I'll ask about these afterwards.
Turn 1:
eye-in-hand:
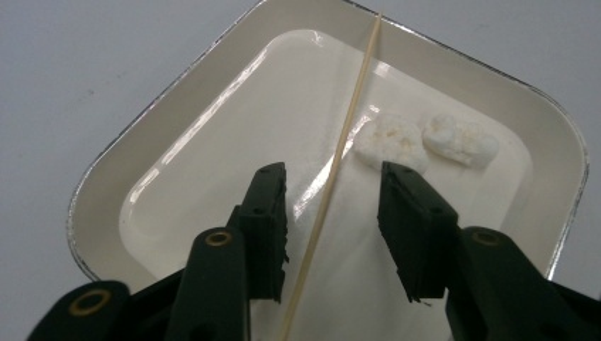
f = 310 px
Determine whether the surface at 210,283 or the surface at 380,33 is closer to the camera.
the surface at 210,283
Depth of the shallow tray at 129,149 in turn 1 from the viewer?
0.120 metres
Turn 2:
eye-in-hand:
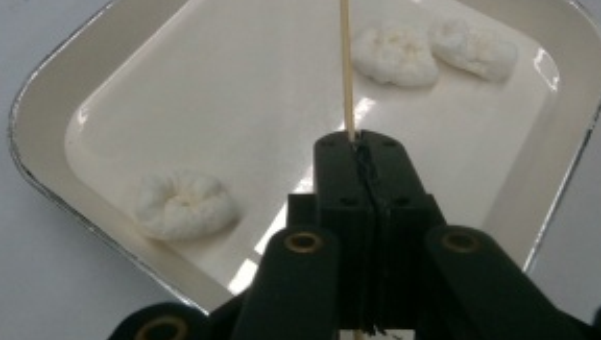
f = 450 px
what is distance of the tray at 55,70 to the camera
0.140 metres
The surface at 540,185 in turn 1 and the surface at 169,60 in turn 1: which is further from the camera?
the surface at 169,60 in turn 1
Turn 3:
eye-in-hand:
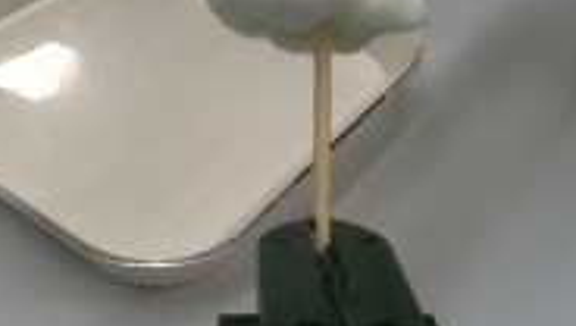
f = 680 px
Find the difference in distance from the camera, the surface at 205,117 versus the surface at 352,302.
0.142 metres
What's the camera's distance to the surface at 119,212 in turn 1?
0.121 metres
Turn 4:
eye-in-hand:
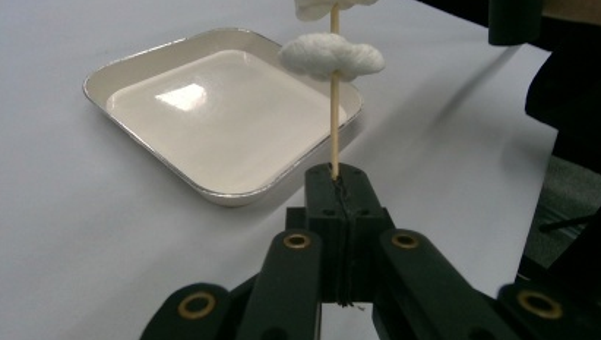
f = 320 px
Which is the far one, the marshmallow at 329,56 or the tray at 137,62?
the tray
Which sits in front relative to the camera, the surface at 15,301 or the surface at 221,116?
the surface at 15,301
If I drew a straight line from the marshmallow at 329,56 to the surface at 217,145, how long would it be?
0.125 metres
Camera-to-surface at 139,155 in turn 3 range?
0.213 metres
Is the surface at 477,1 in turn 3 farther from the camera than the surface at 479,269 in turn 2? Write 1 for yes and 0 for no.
1
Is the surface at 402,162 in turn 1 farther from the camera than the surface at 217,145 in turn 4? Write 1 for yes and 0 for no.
0
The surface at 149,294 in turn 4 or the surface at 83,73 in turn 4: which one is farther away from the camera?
the surface at 83,73 in turn 4
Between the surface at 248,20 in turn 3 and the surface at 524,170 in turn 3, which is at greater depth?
the surface at 524,170 in turn 3
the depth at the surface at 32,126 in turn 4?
0.193 metres
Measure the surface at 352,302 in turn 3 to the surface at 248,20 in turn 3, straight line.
0.055 metres
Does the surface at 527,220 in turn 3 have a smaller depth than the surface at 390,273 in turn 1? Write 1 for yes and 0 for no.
0
